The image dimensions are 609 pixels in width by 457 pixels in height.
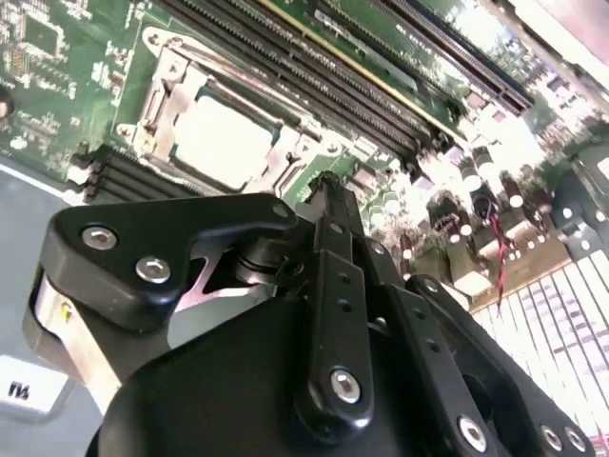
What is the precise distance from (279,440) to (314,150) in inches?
5.89

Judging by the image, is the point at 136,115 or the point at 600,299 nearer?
the point at 600,299

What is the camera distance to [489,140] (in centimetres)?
17.9

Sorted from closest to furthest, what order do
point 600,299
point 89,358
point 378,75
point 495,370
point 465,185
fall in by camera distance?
1. point 89,358
2. point 495,370
3. point 378,75
4. point 600,299
5. point 465,185

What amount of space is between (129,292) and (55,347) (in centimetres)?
3.0

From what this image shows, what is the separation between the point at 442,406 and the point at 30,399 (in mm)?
184

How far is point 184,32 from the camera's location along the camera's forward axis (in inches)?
6.31

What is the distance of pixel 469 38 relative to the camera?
148 mm

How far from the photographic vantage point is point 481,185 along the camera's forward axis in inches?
7.68

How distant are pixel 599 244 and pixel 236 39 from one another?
0.185 metres

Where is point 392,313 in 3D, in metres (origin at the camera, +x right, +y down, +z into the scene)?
(0.022, 0.022, 0.094)

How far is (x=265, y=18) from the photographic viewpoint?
5.90 inches

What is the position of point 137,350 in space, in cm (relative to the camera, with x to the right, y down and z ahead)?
(-3.1, 2.4, 7.1)

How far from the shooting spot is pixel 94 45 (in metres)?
0.169

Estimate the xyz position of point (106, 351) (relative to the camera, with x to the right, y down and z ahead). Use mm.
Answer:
(-36, 23, 68)

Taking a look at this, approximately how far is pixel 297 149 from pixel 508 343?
0.143 metres

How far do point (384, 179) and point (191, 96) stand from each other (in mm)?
105

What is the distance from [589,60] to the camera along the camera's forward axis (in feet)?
0.277

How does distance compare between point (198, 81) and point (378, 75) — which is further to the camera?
point (198, 81)

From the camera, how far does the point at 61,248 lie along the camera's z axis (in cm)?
7.0

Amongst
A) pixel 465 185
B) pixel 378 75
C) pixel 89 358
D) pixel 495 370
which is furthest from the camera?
pixel 465 185

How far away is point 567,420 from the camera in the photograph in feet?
0.286

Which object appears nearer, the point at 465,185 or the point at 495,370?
the point at 495,370
